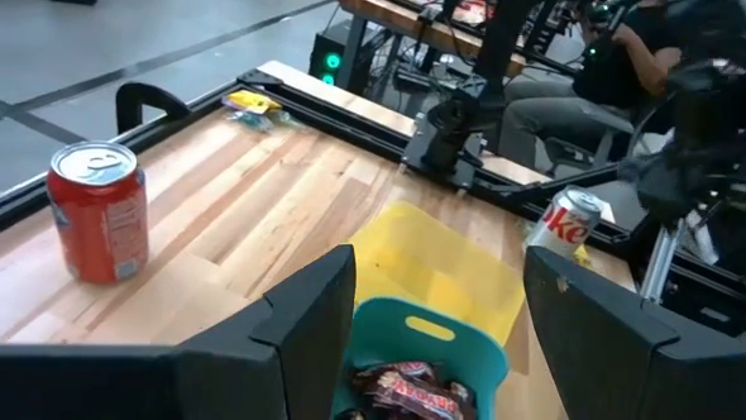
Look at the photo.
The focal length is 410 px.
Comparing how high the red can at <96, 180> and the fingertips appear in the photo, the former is higher.
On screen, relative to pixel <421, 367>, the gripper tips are higher.
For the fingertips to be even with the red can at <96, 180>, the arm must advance 201 mm.
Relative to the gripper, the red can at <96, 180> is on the left.
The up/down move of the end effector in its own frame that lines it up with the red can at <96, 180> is 40 mm down.
